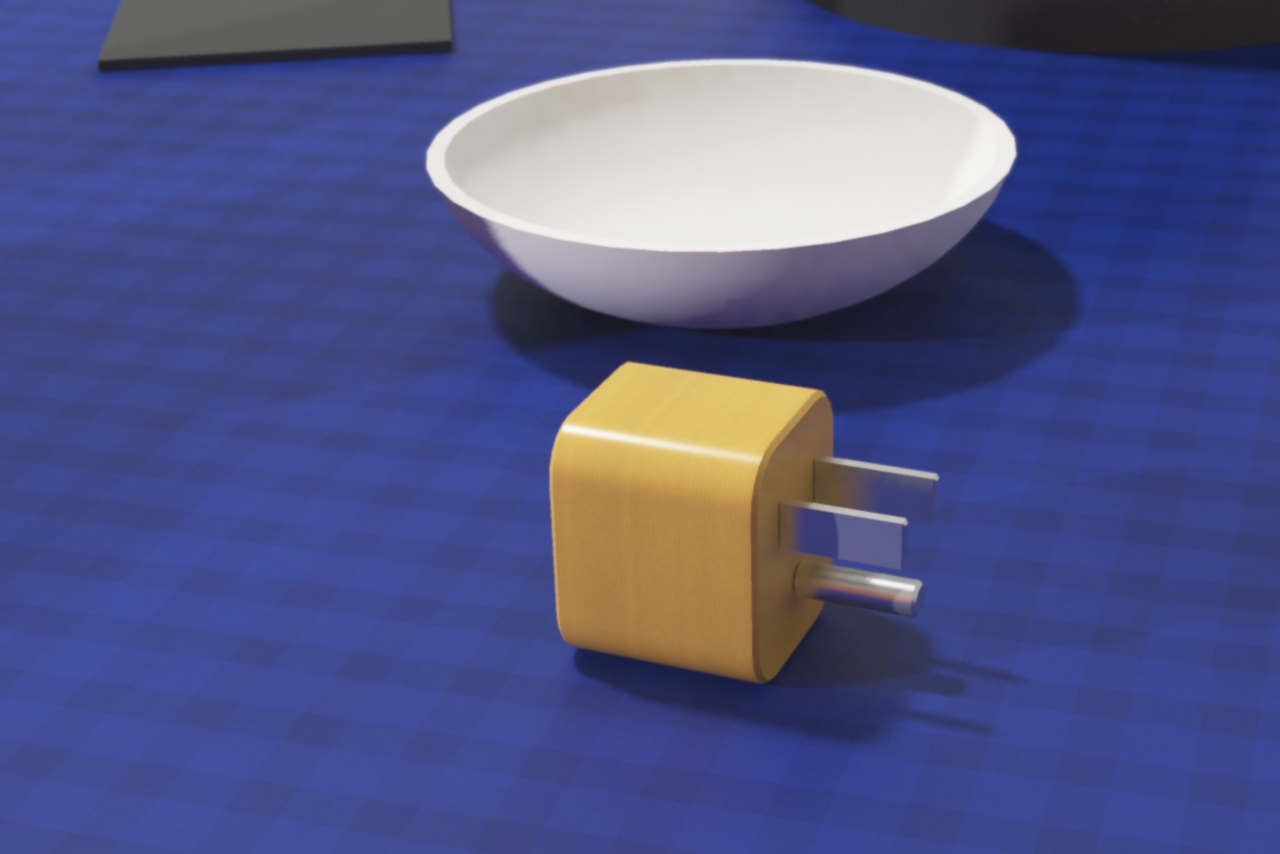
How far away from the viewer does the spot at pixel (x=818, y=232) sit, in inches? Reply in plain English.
Depth: 17.0 inches.
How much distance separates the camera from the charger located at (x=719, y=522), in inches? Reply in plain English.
Estimated at 11.2 inches.
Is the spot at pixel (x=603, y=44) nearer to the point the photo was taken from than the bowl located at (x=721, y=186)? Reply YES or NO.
NO
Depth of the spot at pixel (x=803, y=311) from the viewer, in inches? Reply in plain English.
About 15.2 inches.
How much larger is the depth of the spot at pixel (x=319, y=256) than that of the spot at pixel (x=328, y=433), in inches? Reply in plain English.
Roughly 2.7 inches farther from the camera.
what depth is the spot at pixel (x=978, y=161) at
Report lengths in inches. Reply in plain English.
The spot at pixel (x=978, y=161) sits about 16.4 inches away.
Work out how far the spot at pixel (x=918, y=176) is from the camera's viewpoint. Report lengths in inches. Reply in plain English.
Looks like 17.0 inches.
